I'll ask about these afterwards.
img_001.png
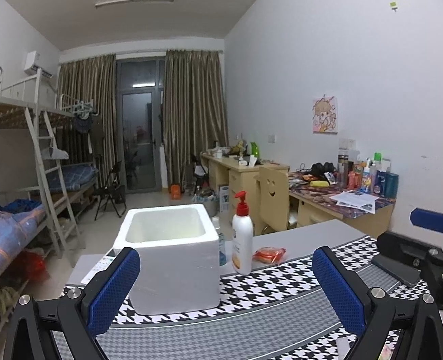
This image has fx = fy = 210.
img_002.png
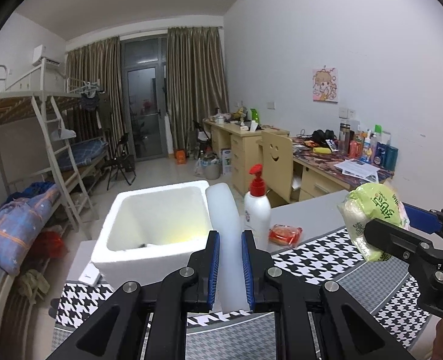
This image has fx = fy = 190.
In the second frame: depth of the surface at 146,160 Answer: 3.7 m
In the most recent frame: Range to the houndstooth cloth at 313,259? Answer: 0.3 m
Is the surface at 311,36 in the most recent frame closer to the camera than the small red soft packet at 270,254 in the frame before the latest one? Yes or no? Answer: no
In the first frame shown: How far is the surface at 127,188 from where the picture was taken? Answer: 3.8 m
